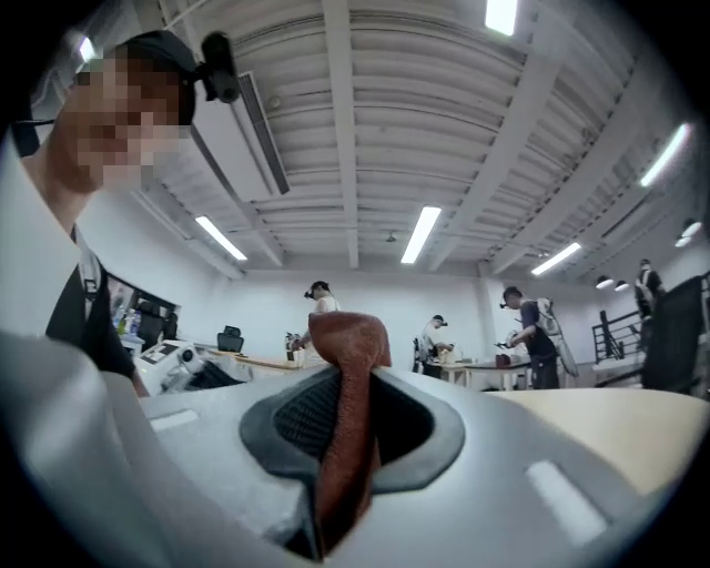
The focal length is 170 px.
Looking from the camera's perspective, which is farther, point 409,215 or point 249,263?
point 249,263

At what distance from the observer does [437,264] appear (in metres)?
3.375

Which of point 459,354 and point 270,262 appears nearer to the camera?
point 459,354

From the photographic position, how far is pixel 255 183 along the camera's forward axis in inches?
68.84

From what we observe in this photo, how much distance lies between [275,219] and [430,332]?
3357 millimetres

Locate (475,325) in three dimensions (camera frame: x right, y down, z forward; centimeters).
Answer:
(260.9, 90.8, 317.5)

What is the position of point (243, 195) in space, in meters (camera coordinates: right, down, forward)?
(-1.563, -1.226, 1.902)

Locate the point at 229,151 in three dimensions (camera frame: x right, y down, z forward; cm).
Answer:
(-141.3, -147.6, 128.9)

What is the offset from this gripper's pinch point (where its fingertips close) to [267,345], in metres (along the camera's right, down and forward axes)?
(-1.913, 1.278, 3.166)

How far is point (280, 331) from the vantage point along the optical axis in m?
3.371

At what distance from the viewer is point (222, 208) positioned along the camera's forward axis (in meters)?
2.435

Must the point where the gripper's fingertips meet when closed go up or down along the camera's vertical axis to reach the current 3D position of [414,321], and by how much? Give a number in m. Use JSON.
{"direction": "down", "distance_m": 0.705}

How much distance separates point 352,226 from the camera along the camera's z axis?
103.37 inches

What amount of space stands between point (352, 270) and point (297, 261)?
1.343 meters

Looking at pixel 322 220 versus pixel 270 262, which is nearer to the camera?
pixel 322 220

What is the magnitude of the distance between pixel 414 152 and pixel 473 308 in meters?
3.340

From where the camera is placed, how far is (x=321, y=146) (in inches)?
64.13

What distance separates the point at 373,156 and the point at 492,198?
187.2 cm

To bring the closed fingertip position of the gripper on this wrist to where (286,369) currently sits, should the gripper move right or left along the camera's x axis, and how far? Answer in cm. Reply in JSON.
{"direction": "left", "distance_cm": 75.4}

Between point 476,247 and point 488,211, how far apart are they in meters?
1.102

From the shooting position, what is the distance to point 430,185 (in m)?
1.997

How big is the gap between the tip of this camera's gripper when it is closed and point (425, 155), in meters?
2.340

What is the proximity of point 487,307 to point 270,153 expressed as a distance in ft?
15.237

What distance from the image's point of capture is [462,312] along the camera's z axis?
3.305 meters

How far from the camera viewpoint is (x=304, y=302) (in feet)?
11.686
